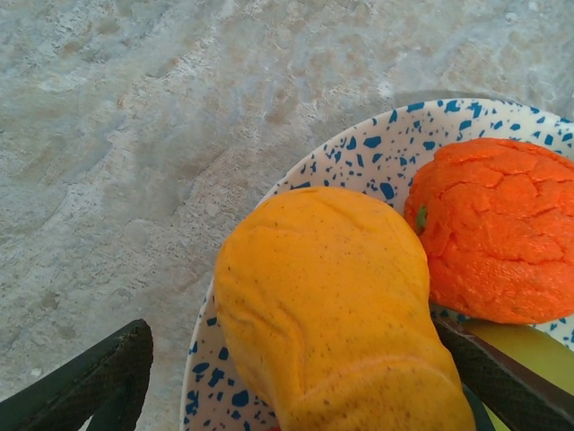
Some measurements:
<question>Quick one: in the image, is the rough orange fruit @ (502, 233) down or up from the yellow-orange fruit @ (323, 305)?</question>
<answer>up</answer>
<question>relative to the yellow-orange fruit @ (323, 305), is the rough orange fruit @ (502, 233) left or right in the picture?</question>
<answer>right</answer>
